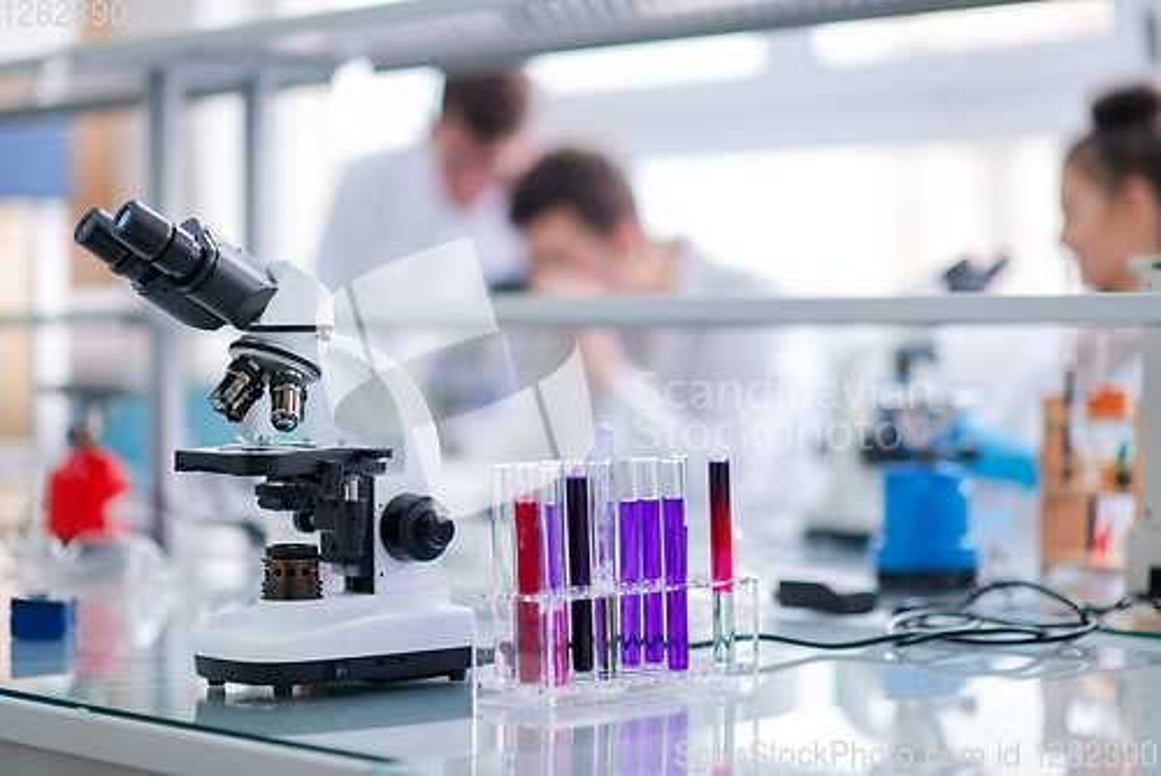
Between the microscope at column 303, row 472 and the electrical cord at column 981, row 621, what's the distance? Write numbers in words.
two feet
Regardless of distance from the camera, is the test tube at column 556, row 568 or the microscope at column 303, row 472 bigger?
the microscope
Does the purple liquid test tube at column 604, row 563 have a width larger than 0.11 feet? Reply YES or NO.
NO
